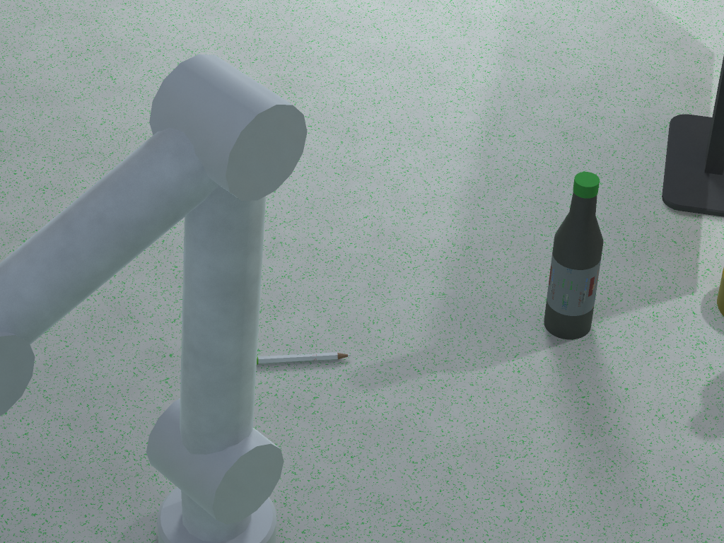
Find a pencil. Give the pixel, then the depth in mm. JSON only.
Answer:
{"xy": [300, 358], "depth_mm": 2318}

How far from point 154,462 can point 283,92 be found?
34.61 inches

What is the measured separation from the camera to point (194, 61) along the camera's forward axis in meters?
1.756

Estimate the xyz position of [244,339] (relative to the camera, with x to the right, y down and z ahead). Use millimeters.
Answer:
(-117, 67, 1884)

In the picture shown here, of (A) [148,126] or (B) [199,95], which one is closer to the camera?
(B) [199,95]

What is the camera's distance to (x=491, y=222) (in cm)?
254.5

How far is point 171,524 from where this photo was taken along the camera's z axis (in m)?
2.071

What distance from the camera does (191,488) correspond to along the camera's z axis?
198.1cm

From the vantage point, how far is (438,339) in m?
2.364

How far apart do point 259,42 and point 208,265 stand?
1.096m

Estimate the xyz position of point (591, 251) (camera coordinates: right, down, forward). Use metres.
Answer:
(0.277, -0.024, 2.282)

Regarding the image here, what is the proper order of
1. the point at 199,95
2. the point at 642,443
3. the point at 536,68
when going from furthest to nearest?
the point at 536,68
the point at 642,443
the point at 199,95

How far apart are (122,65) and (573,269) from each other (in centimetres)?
84.8

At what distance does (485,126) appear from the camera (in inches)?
106.70

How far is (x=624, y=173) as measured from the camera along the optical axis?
263.6cm

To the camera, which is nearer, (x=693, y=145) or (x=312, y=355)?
(x=312, y=355)

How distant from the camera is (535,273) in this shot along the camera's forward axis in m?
2.466

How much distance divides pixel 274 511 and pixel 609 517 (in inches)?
15.03
